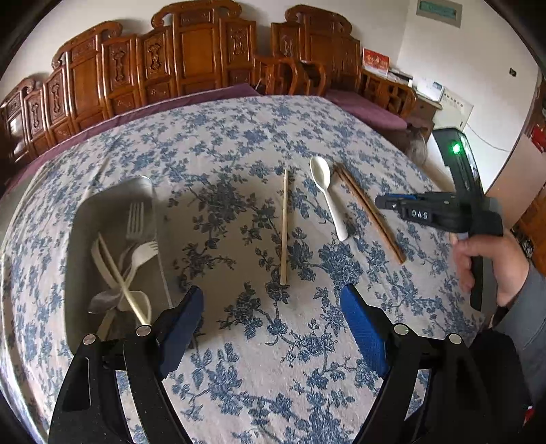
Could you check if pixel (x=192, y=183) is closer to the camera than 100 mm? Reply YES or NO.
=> NO.
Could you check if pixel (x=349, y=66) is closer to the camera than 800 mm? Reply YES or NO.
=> NO.
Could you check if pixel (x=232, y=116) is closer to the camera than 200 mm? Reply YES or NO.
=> NO.
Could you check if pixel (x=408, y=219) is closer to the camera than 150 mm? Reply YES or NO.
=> NO.
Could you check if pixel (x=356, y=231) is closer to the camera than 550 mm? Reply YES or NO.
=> YES.
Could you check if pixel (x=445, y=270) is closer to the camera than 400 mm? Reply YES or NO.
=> YES.
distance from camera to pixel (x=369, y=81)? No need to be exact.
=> ~1100 mm.
